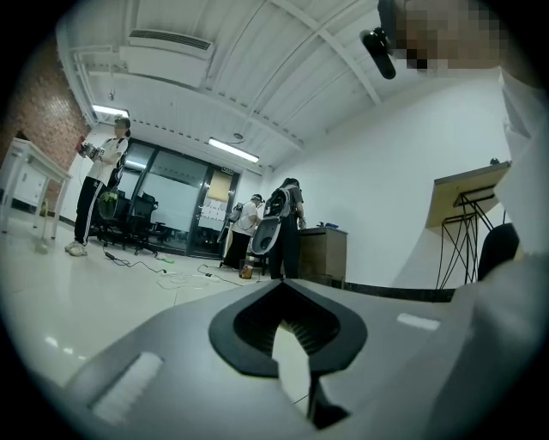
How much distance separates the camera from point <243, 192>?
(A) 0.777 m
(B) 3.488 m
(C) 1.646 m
B
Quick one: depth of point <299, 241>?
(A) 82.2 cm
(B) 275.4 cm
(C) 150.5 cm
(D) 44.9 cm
C
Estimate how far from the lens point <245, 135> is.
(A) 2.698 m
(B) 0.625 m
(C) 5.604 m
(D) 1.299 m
A
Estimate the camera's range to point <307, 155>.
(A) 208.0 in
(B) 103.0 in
B
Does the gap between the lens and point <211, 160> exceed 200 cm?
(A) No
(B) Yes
B
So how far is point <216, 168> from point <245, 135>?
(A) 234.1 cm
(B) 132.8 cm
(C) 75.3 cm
B
